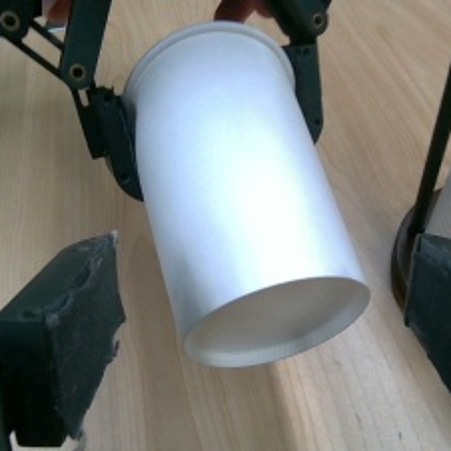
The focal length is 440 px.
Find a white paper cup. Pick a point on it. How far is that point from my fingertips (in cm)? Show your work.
Where the fingertips would meet: at (262, 264), depth ≈ 11.2 cm
White paper cup: at (262, 274), depth ≈ 10.1 cm
Forward = object depth - fingertip depth = 10.1 - 11.2 = -1.1 cm
Right of the fingertips ≈ -0.1 cm
Down from the fingertips ≈ 0.2 cm
Straight-line distance = √(forward² + right² + down²) = √((-1.1)² + (-0.1)² + 0.2²) = 1.1 cm
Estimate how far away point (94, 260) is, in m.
0.085
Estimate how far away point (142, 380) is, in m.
0.206
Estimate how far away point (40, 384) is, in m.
0.067
